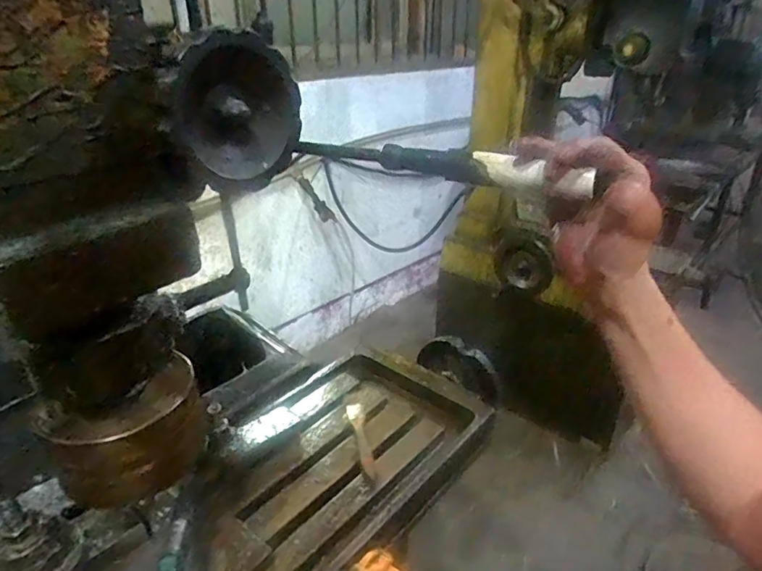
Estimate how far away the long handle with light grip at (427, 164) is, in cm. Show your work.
Edge pixels: (299, 141), (593, 189)
Actual span parallel to the image plane ≈ 23.4 cm
Span in pixels = √((593 - 299)² + (189 - 141)²) = 298 px
Focal length ≈ 510 px
Distance = focal length · actual span / span in pixels = 510 · 23.4 / 298 = 40.0 cm
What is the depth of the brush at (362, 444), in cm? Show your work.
Edge pixels: (352, 403), (370, 485)
Actual span parallel to the image plane ≈ 10.3 cm
Span in pixels = √((370 - 352)² + (485 - 403)²) = 84 px
Distance = focal length · actual span / span in pixels = 510 · 10.3 / 84 = 62.5 cm
